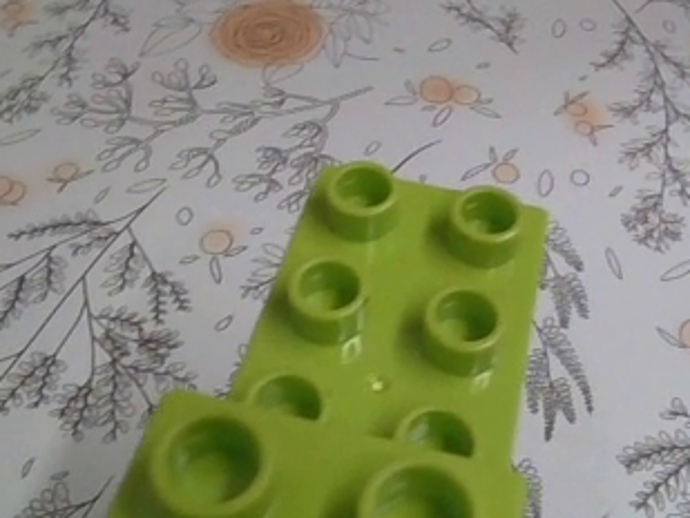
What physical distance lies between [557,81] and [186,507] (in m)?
0.255

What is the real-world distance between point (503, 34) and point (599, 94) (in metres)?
0.043

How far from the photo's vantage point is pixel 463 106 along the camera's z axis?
0.284m

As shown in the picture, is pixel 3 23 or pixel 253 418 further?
pixel 3 23

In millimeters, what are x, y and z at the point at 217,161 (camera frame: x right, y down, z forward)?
(-39, -30, 266)

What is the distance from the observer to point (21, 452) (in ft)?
0.674

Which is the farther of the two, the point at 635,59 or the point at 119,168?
the point at 635,59

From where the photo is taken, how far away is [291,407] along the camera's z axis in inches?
3.73

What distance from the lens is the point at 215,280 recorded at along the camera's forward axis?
23.8 cm

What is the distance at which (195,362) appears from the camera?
0.727 feet

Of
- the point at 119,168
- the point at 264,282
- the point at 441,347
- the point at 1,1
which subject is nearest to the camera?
the point at 441,347

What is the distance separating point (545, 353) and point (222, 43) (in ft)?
0.521

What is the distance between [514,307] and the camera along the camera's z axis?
0.104m

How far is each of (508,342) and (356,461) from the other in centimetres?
3.6

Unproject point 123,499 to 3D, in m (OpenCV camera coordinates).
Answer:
(-0.017, 0.019, 0.069)

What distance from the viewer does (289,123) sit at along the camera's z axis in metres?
0.278

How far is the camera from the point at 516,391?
9.8 centimetres

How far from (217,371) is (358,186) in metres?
0.118

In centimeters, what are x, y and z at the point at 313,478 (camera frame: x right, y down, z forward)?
(-0.2, 1.7, 7.0)

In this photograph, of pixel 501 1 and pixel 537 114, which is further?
pixel 501 1

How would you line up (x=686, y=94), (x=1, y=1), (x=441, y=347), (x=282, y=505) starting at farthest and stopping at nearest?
(x=1, y=1) > (x=686, y=94) > (x=441, y=347) > (x=282, y=505)

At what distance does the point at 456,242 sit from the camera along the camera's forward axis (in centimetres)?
10.7

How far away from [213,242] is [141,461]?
178 millimetres
